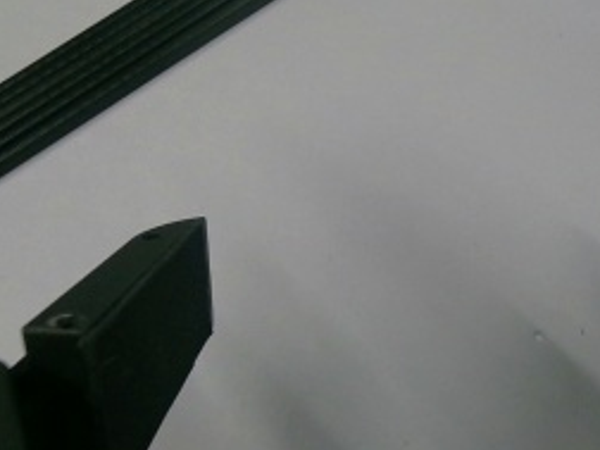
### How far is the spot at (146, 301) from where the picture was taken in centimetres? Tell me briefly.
Roughly 7.3 cm.

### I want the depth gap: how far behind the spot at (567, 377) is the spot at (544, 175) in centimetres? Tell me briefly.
The spot at (544, 175) sits 2.5 cm further back.

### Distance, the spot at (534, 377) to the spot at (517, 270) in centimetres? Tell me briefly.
Looks like 2.6 cm.

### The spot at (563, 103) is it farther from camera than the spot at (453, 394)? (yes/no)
Yes.

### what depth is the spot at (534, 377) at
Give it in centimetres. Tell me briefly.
Somewhere near 11.0 cm.

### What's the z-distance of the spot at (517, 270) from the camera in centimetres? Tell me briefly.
12.2 cm, roughly.

